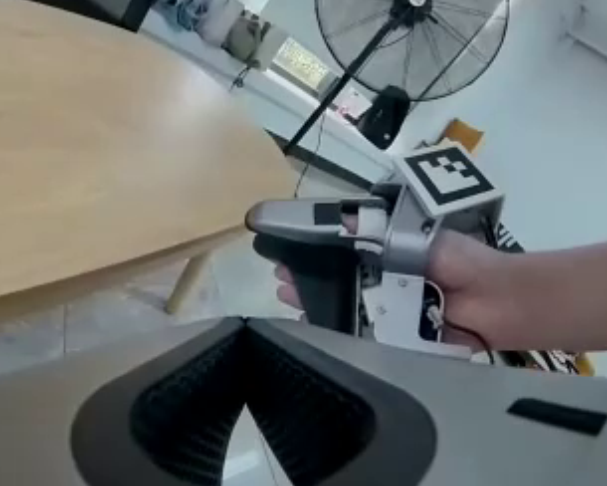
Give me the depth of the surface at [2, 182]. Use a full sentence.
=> The photo places the surface at [2, 182] at a depth of 0.5 ft.
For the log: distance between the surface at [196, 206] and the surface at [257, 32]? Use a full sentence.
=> The surface at [196, 206] and the surface at [257, 32] sit about 4.6 ft from each other.
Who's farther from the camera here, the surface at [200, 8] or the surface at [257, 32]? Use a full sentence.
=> In terms of distance to the camera, between the surface at [200, 8] and the surface at [257, 32] the larger belongs to the surface at [257, 32].
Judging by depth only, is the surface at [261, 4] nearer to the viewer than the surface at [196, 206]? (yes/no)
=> No
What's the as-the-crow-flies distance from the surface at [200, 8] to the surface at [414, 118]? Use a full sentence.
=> In the real scene, the surface at [200, 8] and the surface at [414, 118] are separated by 6.3 ft, point to point.
